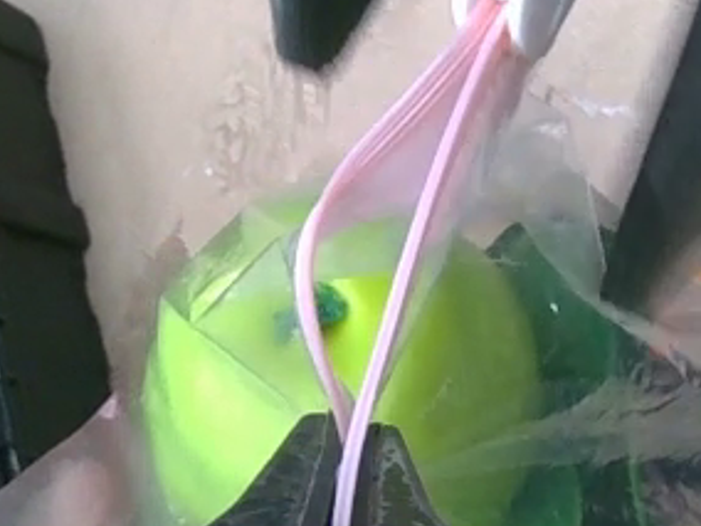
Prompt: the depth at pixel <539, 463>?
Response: About 17.1 centimeters.

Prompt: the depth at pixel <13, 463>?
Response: About 38.6 centimeters.

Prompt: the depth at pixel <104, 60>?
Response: About 55.1 centimeters.

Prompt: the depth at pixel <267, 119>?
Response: About 49.5 centimeters.

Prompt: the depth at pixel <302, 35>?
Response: About 17.5 centimeters.

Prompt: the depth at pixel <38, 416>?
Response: About 42.5 centimeters.

